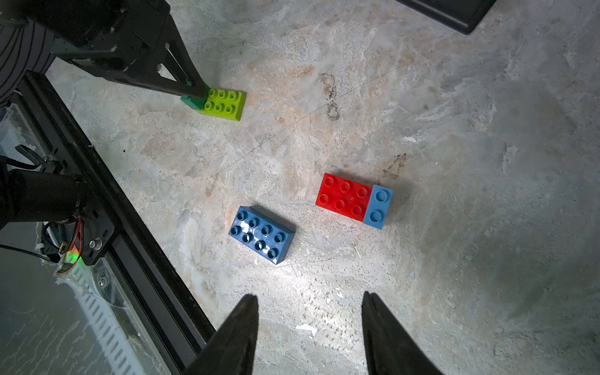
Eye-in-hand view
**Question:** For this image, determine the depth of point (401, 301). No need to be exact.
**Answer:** 7 in

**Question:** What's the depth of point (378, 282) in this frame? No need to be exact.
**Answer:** 8 in

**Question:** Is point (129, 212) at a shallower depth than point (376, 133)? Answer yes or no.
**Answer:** no

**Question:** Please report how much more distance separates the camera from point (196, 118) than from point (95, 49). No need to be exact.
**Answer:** 4 in

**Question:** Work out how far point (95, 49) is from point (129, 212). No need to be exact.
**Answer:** 8 in

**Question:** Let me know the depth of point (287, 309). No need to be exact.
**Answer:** 9 in

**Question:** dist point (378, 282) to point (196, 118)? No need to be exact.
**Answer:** 11 in

